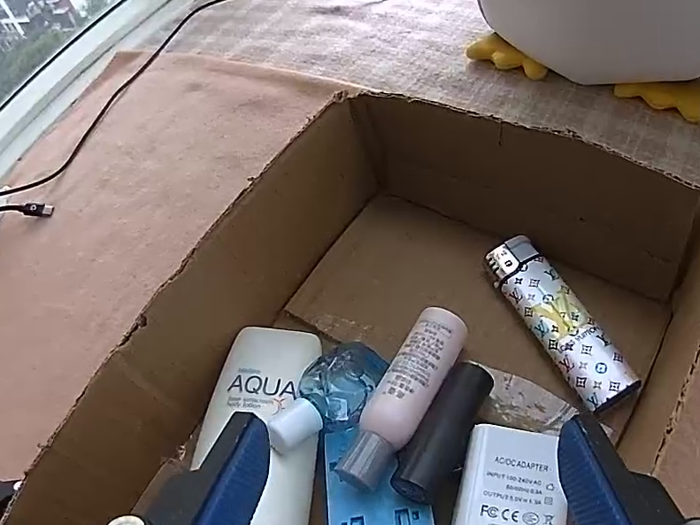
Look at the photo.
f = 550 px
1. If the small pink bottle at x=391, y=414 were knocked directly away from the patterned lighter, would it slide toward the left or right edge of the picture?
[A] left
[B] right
A
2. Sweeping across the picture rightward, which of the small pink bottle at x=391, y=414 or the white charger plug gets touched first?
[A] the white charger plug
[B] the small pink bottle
B
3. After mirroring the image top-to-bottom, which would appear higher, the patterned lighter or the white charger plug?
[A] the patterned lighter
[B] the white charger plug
B
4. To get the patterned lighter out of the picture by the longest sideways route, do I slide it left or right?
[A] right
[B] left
B
